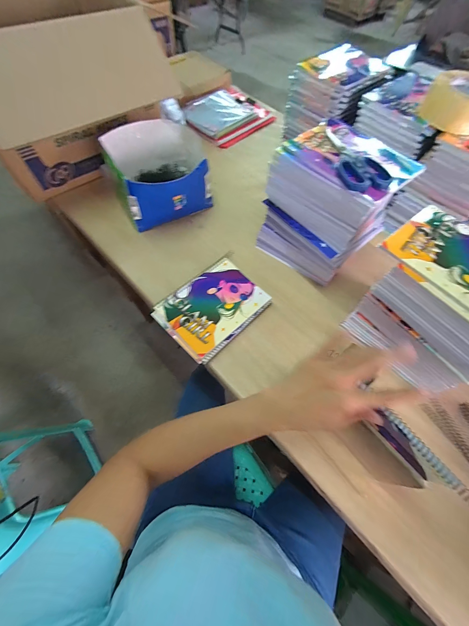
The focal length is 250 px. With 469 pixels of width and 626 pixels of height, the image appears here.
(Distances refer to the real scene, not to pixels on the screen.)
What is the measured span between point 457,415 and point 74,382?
5.088ft

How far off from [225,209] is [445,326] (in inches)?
22.16

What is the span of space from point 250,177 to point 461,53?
89.88 inches

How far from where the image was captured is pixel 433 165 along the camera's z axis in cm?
52.7

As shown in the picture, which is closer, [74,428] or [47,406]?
[74,428]

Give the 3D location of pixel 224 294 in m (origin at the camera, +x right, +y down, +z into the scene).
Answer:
(-0.022, -0.040, 0.533)

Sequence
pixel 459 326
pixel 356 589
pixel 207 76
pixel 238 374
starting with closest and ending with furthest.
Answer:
pixel 459 326
pixel 238 374
pixel 356 589
pixel 207 76

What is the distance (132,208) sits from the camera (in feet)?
1.883

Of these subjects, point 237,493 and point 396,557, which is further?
point 237,493

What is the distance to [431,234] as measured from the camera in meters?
0.384

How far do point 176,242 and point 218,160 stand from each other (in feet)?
1.166

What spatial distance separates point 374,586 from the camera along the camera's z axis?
0.824 m

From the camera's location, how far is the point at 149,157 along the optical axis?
27.36 inches

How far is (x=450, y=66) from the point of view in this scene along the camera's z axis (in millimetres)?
1757

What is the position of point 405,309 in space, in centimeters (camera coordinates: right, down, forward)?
(27.1, -0.5, 39.4)

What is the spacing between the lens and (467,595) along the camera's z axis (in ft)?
1.164

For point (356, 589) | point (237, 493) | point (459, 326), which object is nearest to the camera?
point (459, 326)

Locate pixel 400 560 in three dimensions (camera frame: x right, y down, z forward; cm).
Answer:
(24.1, 35.9, 35.9)

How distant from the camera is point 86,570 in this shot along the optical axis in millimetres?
187

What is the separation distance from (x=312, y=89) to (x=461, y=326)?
65.3 centimetres

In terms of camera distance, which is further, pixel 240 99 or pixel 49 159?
pixel 240 99

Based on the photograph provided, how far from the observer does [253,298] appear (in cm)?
53.0

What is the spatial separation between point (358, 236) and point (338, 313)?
164 mm
